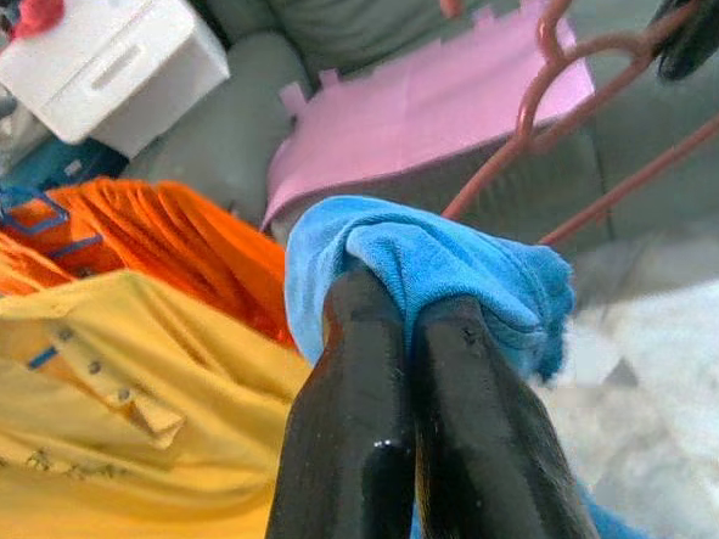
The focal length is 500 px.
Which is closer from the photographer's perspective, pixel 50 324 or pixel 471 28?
pixel 50 324

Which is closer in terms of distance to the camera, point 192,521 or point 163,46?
point 192,521

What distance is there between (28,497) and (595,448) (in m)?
0.775

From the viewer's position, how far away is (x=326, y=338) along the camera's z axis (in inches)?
3.03

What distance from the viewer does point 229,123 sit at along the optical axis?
0.935m

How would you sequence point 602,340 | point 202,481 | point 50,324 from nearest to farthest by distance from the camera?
point 50,324
point 202,481
point 602,340

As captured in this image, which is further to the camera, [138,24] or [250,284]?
[138,24]

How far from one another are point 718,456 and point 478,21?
2.707 feet

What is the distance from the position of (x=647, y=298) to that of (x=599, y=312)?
0.272ft

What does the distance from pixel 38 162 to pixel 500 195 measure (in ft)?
3.033

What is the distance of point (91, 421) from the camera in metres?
0.529

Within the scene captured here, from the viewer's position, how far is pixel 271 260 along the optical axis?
0.660 m

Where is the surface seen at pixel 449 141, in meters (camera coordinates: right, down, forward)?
(0.132, -0.188, 0.723)

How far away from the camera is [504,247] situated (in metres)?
0.105

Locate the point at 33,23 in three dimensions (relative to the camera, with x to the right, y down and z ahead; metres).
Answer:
(-0.573, -0.432, 0.867)

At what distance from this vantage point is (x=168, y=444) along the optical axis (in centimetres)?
56.6

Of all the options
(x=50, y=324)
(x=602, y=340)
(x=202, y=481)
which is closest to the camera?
(x=50, y=324)

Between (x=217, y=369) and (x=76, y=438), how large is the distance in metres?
0.162

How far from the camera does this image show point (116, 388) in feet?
1.752

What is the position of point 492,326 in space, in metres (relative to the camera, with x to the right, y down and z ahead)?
(0.026, 0.011, 0.096)

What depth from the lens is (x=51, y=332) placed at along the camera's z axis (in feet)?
1.635

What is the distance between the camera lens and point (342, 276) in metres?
0.092

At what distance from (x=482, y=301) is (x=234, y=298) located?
1.988 feet
